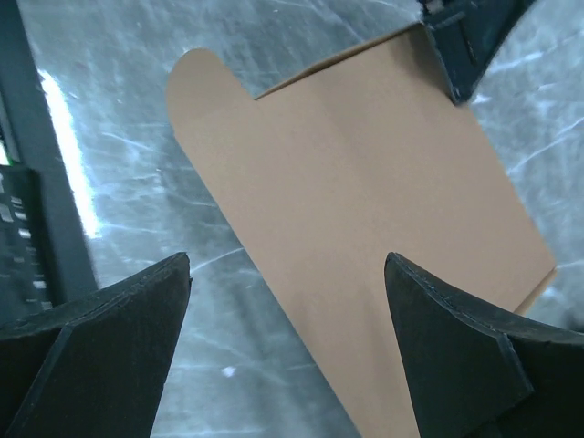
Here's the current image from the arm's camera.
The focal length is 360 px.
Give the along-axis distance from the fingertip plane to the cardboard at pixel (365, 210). 9.1 centimetres.
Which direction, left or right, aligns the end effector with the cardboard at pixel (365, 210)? Right.
